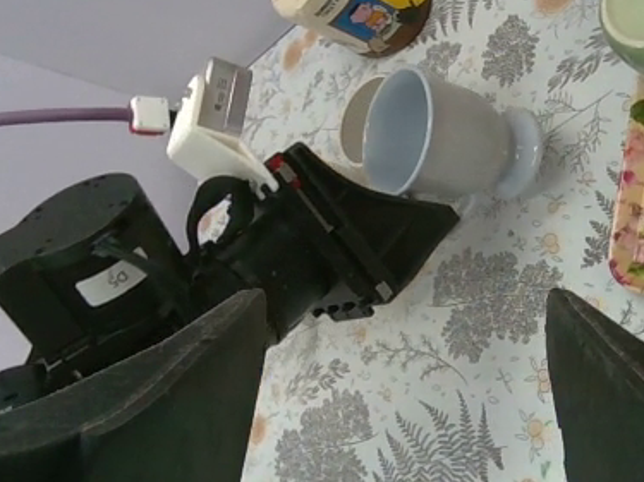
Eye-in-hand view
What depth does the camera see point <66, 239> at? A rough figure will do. Depth: 28 centimeters.
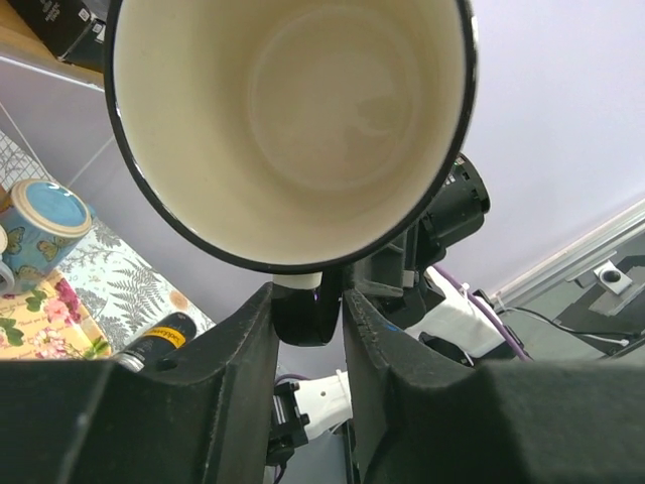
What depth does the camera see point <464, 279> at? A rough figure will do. Depth: 78 centimeters.
